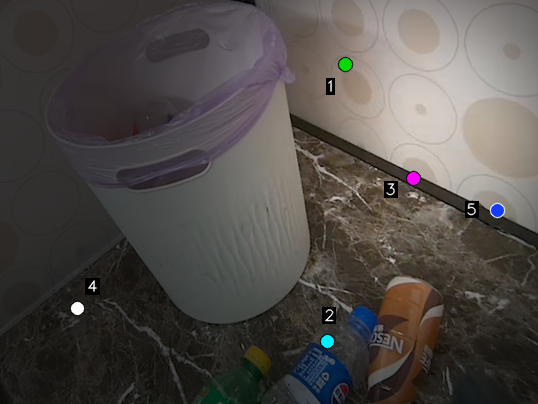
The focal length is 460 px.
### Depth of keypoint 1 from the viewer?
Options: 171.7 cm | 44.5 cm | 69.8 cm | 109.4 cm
69.8 cm

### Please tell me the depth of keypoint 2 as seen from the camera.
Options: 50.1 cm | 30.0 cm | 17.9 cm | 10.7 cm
50.1 cm

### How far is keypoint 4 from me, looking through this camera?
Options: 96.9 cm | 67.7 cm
67.7 cm

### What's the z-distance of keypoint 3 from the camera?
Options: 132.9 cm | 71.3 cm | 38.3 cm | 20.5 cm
71.3 cm

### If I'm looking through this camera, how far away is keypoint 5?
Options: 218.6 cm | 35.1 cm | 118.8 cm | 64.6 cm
64.6 cm

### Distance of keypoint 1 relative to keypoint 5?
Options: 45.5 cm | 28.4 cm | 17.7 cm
28.4 cm

